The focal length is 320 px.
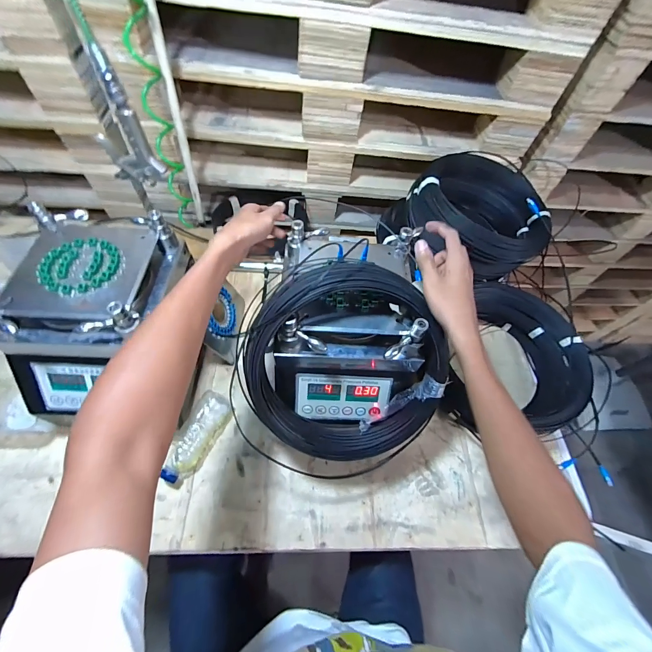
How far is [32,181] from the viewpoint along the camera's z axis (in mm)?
894

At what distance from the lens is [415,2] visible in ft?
2.00

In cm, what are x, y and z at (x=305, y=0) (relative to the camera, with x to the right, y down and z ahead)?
(-3.8, -60.9, 59.2)

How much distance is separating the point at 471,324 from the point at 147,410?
35.9 centimetres

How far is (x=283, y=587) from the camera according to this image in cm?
113.4

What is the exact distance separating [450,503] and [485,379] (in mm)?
340

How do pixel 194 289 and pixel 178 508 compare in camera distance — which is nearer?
pixel 194 289

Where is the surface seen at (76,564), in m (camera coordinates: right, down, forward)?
(-0.146, 0.139, 0.186)

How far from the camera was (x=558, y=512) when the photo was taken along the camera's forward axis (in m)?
0.34

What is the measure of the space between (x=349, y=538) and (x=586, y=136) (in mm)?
1037

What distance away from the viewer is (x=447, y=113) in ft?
2.74

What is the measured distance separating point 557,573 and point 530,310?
53.2cm

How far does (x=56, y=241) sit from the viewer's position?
50.2 centimetres

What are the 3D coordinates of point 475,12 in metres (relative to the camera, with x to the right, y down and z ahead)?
(0.290, -0.609, 0.617)

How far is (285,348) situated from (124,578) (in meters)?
0.30

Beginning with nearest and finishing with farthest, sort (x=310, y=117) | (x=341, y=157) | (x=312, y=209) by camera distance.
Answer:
(x=310, y=117)
(x=341, y=157)
(x=312, y=209)

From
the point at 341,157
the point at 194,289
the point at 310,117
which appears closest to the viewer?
the point at 194,289

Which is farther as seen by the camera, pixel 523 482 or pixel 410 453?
pixel 410 453

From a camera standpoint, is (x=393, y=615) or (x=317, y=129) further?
(x=317, y=129)

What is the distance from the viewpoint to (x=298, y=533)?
540 mm

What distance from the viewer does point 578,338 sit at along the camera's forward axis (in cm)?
63.7

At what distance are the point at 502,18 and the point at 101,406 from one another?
36.62 inches

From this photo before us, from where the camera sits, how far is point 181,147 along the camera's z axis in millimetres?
739
